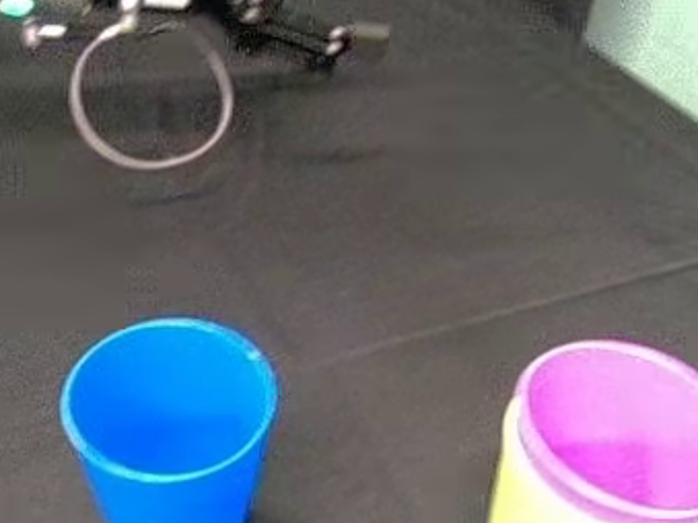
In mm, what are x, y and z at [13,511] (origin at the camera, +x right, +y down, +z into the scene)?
(-126, 94, 289)

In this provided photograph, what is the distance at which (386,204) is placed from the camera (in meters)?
0.47

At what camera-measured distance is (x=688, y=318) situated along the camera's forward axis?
0.42 m

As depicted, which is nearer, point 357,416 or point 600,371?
point 600,371

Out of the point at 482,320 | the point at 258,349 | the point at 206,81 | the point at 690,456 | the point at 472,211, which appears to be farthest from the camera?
the point at 206,81

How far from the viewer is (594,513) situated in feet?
0.71

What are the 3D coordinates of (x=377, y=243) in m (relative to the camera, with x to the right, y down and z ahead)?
(0.014, -0.009, 0.442)

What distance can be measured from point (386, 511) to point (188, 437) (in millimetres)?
82

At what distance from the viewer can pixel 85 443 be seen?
22.2cm

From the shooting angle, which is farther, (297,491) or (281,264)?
(281,264)

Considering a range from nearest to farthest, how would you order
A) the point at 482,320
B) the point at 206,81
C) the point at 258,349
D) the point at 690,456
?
the point at 690,456 < the point at 258,349 < the point at 482,320 < the point at 206,81

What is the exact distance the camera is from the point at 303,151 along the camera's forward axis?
1.657ft

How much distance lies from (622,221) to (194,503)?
0.34 meters

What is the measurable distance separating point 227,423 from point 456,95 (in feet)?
1.20

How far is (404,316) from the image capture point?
0.40 m

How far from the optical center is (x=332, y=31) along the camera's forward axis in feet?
1.31

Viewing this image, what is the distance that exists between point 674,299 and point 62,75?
41.1 cm

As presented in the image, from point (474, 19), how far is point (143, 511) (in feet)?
1.82

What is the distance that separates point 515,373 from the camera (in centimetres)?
37.8

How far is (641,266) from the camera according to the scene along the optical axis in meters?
0.45

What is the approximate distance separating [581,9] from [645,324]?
534 mm

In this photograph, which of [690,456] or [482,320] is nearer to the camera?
[690,456]

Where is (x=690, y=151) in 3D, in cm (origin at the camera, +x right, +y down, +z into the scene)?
(21.9, -7.0, 55.3)
